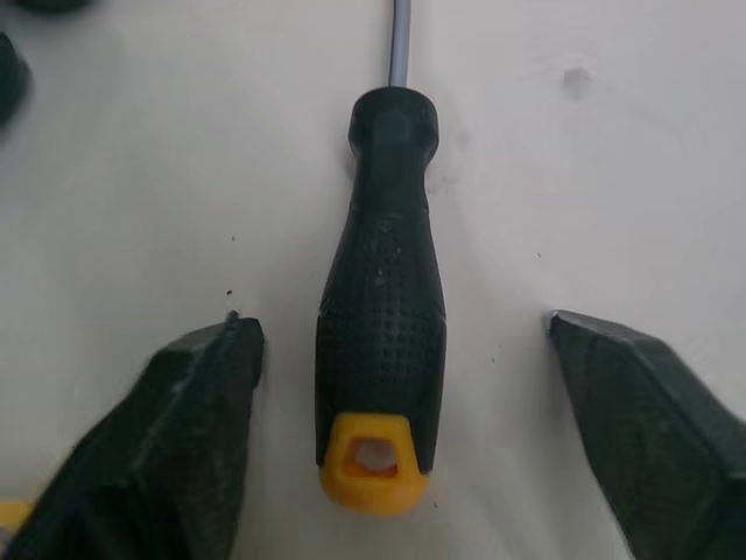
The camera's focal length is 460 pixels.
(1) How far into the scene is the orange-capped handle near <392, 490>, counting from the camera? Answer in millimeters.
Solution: 75 millimeters
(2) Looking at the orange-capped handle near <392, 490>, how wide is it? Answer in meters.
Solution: 0.016 meters
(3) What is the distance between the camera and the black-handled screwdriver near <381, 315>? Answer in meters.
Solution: 0.080 meters
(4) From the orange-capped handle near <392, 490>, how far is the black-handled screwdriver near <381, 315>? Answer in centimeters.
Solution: 2.9 centimeters
